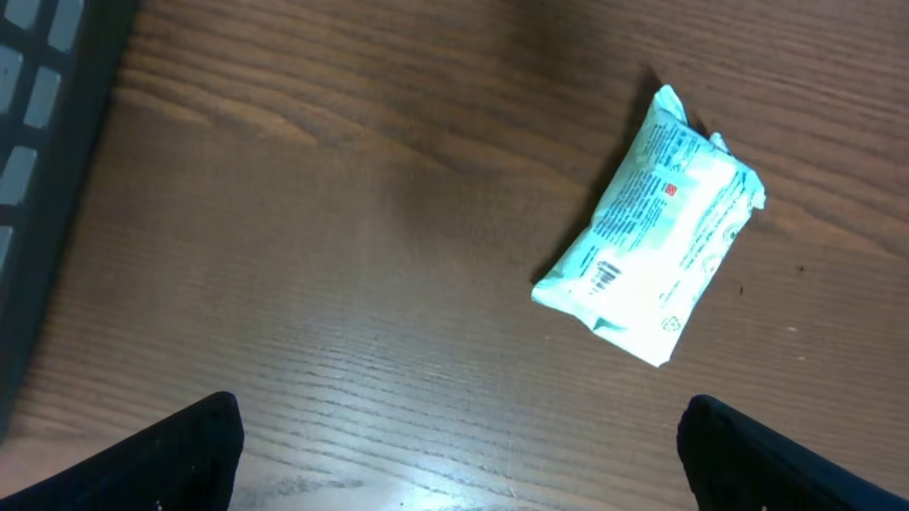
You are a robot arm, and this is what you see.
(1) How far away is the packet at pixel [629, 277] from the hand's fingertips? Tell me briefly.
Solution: The packet at pixel [629, 277] sits 17.1 cm from the gripper's fingertips.
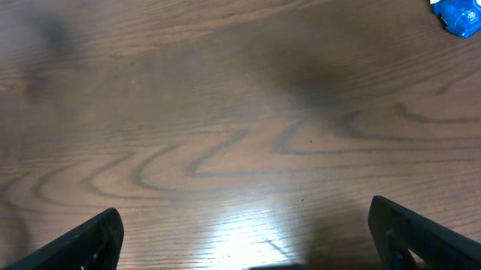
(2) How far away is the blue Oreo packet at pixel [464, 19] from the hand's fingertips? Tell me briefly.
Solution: The blue Oreo packet at pixel [464, 19] sits 39.6 cm from the gripper's fingertips.
